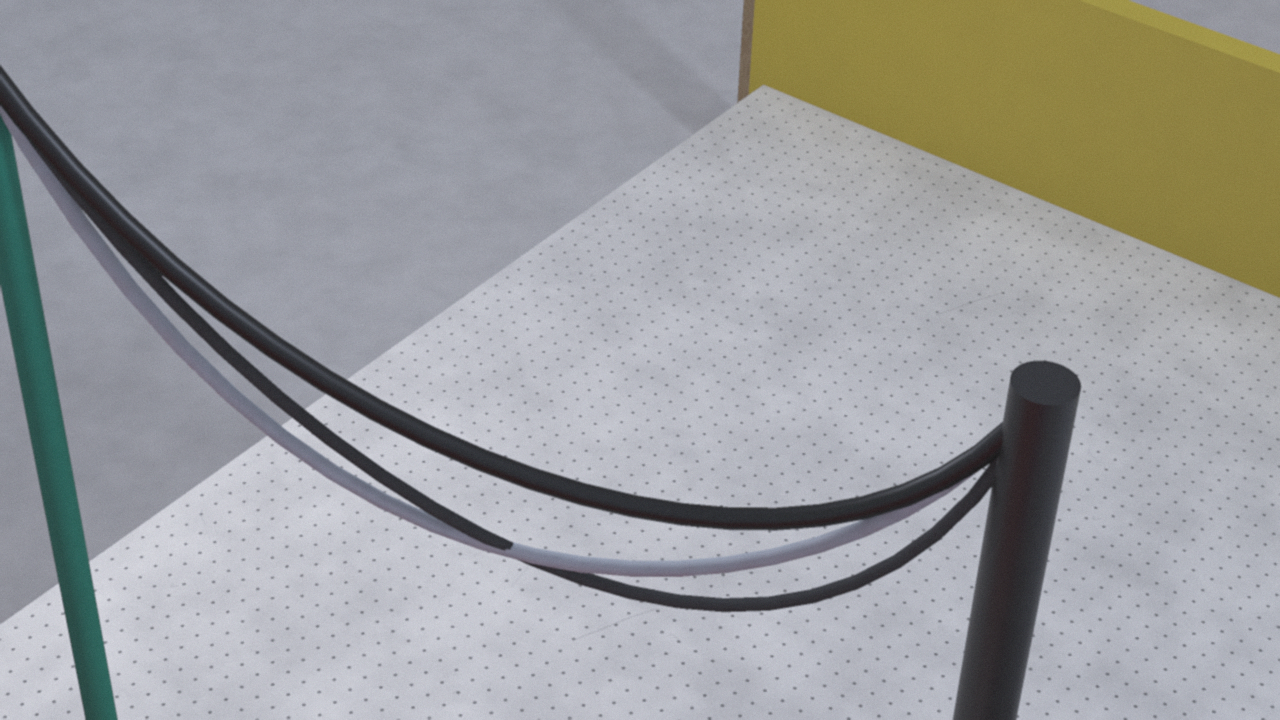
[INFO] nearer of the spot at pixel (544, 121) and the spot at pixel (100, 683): The spot at pixel (100, 683).
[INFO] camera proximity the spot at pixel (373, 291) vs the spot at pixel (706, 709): The spot at pixel (706, 709).
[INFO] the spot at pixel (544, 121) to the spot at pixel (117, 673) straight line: 1.70 m.
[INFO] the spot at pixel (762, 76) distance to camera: 1.54 m.
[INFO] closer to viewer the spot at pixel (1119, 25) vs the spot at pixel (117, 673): The spot at pixel (117, 673).
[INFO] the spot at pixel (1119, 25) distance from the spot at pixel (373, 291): 1.26 m.
